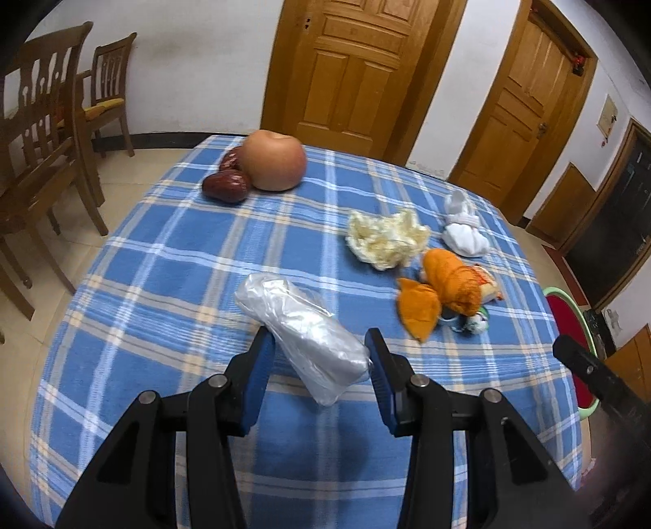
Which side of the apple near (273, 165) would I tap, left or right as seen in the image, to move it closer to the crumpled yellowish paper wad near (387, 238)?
left

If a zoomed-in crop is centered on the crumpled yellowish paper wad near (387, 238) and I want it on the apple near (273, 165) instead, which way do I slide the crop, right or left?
left

